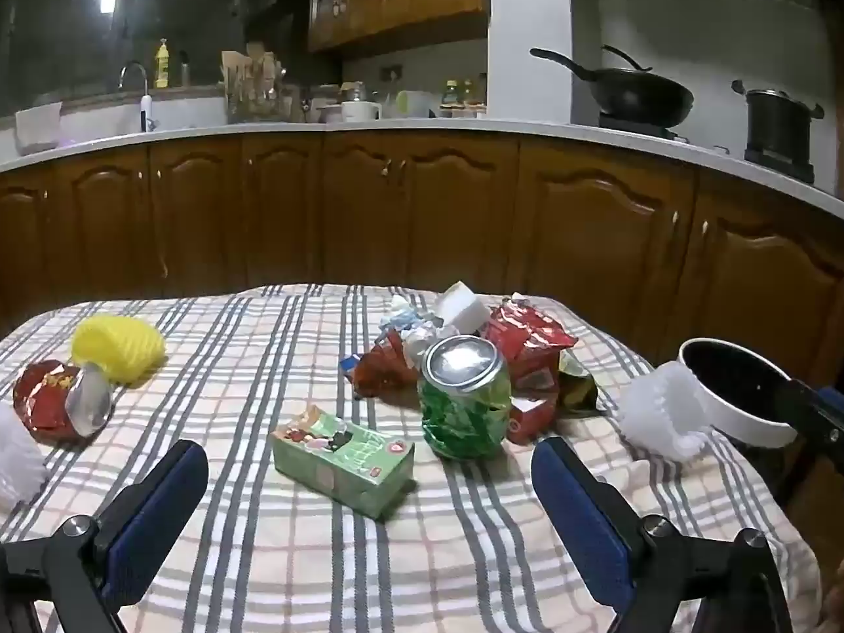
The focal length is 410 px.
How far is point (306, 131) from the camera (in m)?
1.46
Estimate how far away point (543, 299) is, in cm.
56.7
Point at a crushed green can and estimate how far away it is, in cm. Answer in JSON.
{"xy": [463, 388], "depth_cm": 24.1}
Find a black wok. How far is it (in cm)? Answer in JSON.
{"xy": [638, 95], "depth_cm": 71.7}
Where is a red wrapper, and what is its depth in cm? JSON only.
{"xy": [529, 338], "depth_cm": 29.6}
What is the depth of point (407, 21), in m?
1.30
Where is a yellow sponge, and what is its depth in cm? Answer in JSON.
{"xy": [124, 347], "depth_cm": 33.6}
